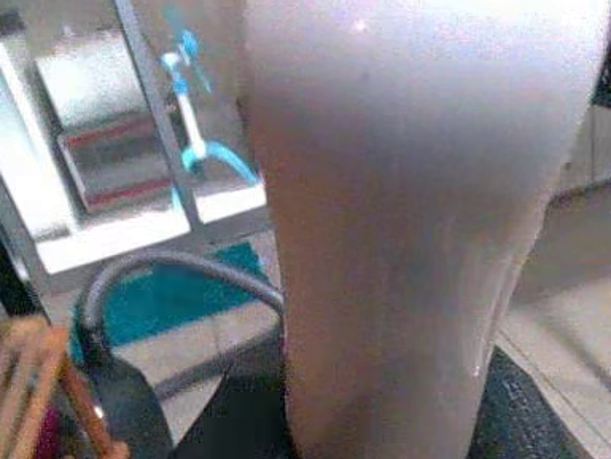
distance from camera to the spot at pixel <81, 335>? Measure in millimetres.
853
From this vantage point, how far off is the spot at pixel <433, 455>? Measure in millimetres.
59
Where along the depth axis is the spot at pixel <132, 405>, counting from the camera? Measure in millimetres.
829
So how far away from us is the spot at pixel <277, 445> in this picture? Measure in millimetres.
67
